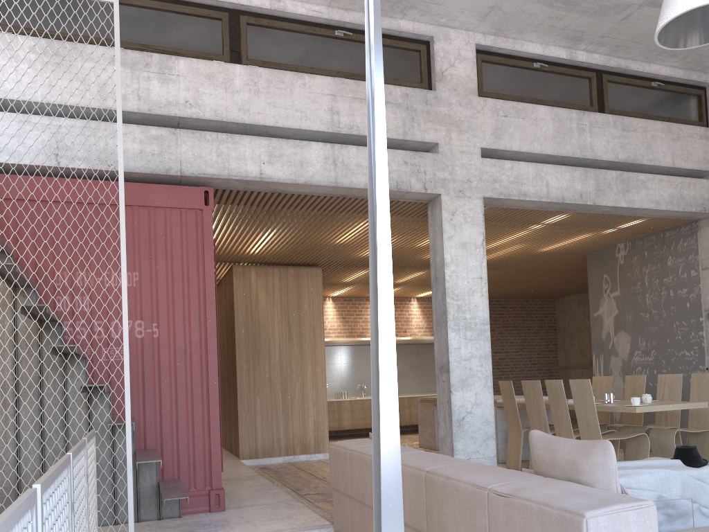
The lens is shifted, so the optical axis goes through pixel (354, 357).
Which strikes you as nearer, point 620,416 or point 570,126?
point 570,126

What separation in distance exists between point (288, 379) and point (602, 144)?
5.64 meters

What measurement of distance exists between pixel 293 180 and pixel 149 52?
5.66 ft

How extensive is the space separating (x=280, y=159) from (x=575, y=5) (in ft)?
11.7

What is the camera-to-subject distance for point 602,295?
10.0 metres

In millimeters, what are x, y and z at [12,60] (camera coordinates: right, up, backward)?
(-2948, 2555, -5228)

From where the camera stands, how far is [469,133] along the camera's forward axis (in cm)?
673

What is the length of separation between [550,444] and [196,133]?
4529mm

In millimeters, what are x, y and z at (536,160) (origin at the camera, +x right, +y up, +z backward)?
(2184, 2360, -7270)

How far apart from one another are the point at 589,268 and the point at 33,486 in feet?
32.7

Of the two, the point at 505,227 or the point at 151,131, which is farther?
the point at 505,227

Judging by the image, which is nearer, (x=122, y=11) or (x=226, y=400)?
(x=122, y=11)

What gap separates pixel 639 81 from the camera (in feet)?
25.3

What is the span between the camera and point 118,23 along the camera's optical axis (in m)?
4.59

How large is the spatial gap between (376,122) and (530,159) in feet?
18.6

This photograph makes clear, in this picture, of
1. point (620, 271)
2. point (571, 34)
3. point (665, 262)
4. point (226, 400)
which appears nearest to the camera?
point (571, 34)

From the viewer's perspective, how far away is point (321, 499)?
6614mm

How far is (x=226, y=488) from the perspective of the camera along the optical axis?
700cm

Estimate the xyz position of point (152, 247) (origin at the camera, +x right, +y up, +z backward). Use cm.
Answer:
(-188, 102, -566)

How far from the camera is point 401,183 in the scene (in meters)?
6.42

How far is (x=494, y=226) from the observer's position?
812 centimetres

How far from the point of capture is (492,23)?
6666mm

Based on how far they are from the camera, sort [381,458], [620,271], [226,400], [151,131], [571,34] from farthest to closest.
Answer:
[226,400], [620,271], [571,34], [151,131], [381,458]
